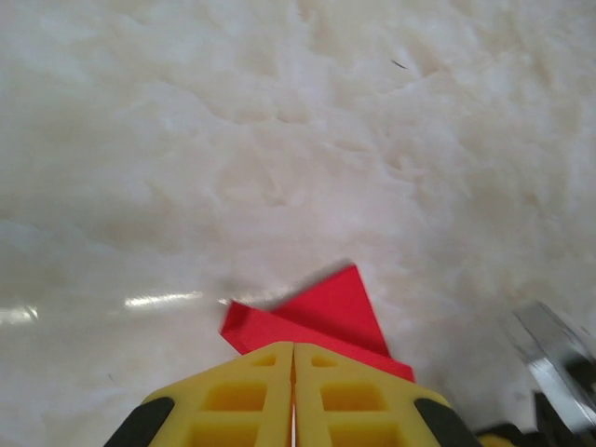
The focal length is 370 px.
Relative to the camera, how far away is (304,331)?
17.1cm

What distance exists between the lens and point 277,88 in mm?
188

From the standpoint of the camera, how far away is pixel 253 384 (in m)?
0.072

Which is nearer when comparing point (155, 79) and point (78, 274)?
point (78, 274)

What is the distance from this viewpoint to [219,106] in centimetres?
17.0

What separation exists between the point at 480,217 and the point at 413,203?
2.70 inches

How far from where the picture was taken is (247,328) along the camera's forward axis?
16.1cm

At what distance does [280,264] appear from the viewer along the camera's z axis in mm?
176

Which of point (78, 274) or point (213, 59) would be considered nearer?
point (78, 274)

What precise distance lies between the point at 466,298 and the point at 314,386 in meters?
0.204

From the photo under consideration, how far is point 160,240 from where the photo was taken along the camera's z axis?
150 mm

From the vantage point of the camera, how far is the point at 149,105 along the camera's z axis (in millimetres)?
155

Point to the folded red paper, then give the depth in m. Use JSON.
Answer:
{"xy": [325, 312], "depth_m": 0.184}

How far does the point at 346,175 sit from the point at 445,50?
0.143 meters

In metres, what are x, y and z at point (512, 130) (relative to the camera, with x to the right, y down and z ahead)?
(0.180, -0.078, 0.296)

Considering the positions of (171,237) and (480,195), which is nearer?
(171,237)

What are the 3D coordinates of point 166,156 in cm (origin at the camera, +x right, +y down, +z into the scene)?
(-5.4, -3.0, 15.6)

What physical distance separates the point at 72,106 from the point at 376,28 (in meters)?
0.184
